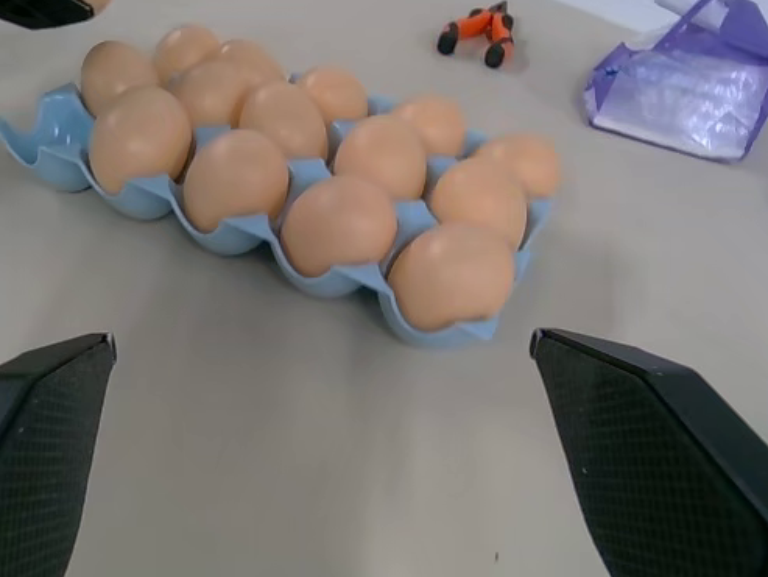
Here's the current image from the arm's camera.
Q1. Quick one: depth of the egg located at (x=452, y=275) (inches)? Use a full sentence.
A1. The z-distance from the camera to the egg located at (x=452, y=275) is 9.0in.

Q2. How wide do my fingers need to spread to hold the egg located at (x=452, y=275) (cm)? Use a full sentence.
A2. Measured across, the egg located at (x=452, y=275) comes to 4.7cm.

